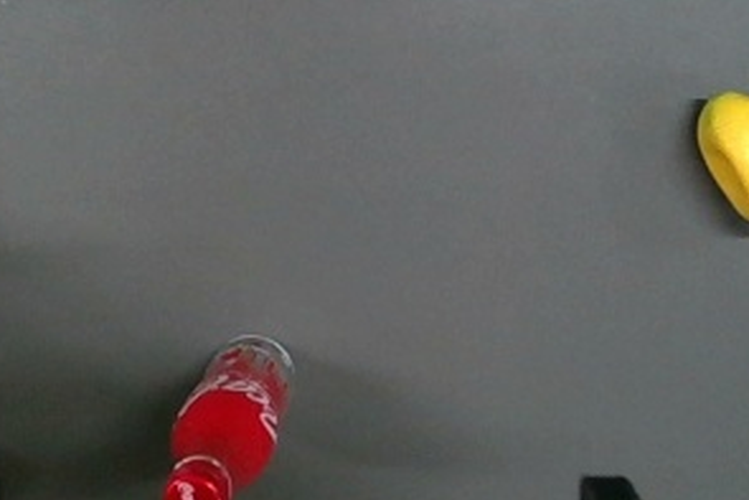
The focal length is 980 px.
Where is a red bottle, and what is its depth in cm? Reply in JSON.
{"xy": [224, 432], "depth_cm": 47.8}
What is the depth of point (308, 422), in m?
0.616
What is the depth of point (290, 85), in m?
0.599
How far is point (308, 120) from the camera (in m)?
0.600
